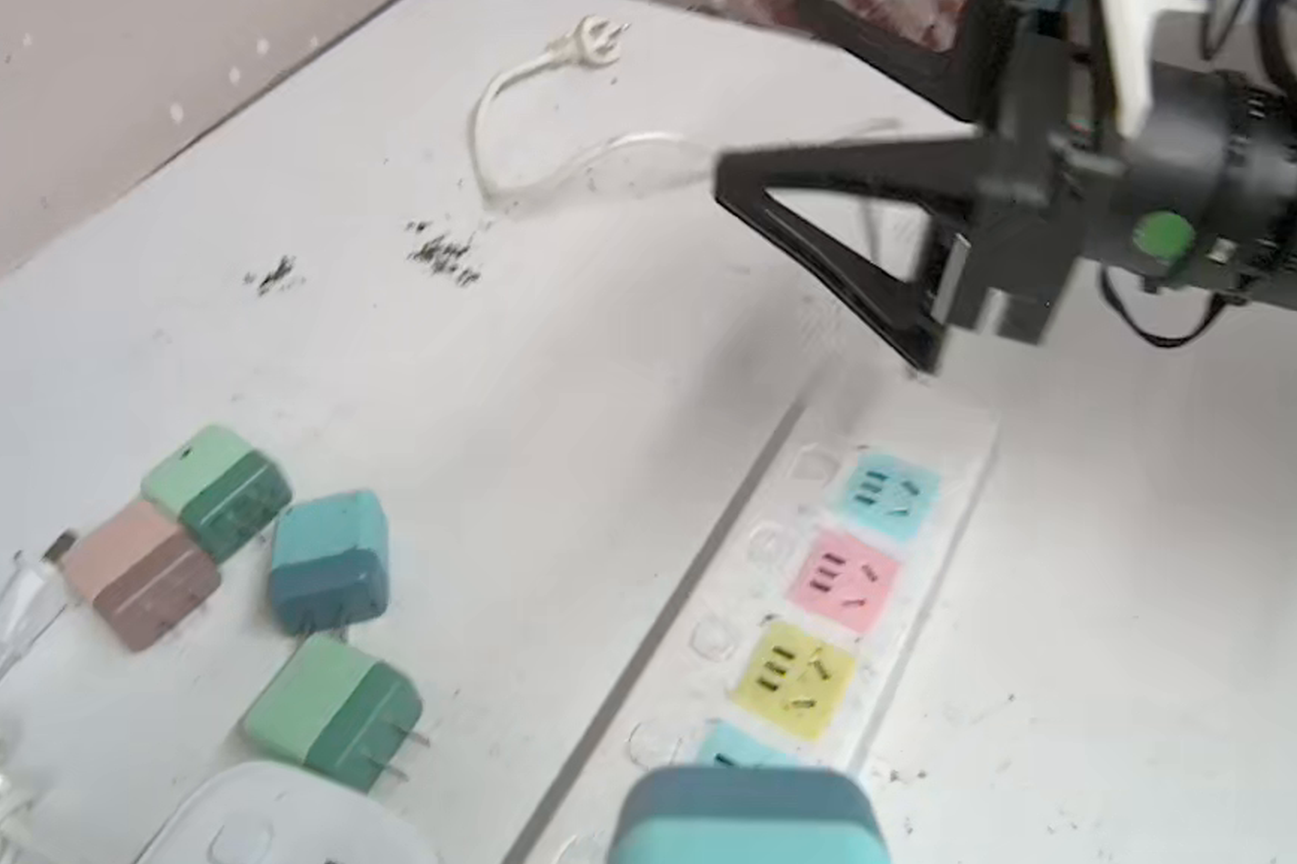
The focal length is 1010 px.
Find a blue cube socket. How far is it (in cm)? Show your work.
Position in the image: (336, 534)
Edge pixels: (273, 564), (388, 560)
Apparent span = √((388 - 273)² + (564 - 560)²) = 115 px
True span ≈ 4.5 cm
Distance = focal length · true span / apparent span = 1010 · 4.5 / 115 = 39.5 cm
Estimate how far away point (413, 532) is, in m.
0.44
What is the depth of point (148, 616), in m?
0.40
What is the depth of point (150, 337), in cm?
52.6
